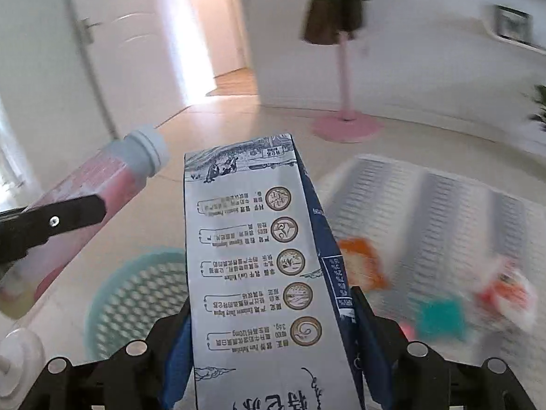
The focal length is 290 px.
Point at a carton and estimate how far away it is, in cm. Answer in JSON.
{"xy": [266, 289], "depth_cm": 10.2}
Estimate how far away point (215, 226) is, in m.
0.116
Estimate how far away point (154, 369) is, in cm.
6.9
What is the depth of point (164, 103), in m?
1.995
